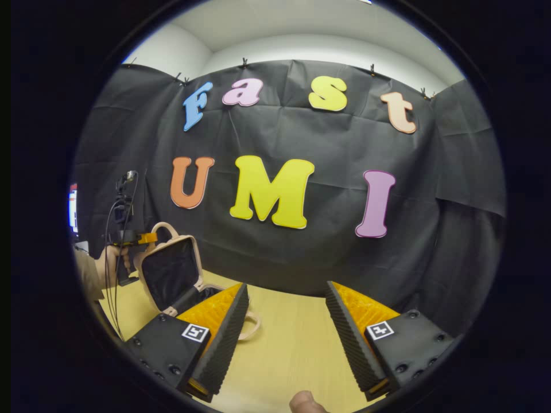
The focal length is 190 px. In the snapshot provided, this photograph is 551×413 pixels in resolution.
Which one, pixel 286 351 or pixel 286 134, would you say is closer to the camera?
pixel 286 351

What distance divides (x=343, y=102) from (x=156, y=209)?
1.34 m

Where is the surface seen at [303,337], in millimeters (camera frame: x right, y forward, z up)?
(101, 530, -546)

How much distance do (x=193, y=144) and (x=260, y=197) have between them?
0.60 m

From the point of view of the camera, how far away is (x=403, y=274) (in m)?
0.75

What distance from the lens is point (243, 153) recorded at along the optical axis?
0.91m

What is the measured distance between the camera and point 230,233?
0.93 m

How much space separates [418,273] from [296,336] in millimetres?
769

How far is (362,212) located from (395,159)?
13.29 inches

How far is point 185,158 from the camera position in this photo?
3.362 ft

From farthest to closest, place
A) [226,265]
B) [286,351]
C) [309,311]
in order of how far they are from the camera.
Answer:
[226,265]
[309,311]
[286,351]

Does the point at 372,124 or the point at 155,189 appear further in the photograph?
the point at 155,189

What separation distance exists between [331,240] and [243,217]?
0.43 meters

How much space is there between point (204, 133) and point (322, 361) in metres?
1.37

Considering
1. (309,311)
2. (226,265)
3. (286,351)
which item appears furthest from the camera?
(226,265)

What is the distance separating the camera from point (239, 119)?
914mm

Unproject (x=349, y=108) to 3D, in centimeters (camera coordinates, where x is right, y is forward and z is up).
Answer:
(35.8, 77.2, 56.9)

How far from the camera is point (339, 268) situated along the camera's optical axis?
0.81 meters

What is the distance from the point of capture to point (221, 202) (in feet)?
3.11

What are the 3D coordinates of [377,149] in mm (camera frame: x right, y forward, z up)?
(466, 751, 314)

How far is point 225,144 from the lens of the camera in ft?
3.11

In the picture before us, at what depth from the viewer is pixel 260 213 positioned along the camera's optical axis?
87.2 cm

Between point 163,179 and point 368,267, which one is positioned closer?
point 368,267
